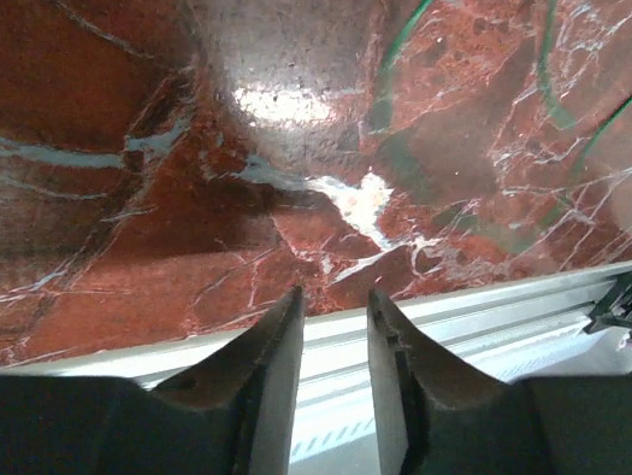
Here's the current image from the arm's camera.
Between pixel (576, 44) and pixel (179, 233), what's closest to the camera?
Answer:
Pixel (179, 233).
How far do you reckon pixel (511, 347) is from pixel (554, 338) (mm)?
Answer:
67mm.
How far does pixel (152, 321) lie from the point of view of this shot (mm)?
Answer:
159mm.
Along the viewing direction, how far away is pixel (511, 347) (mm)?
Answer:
352mm.
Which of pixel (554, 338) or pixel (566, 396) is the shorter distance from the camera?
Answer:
Pixel (566, 396).
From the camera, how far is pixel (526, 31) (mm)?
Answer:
153mm.
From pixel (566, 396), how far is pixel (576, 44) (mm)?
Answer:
172mm.
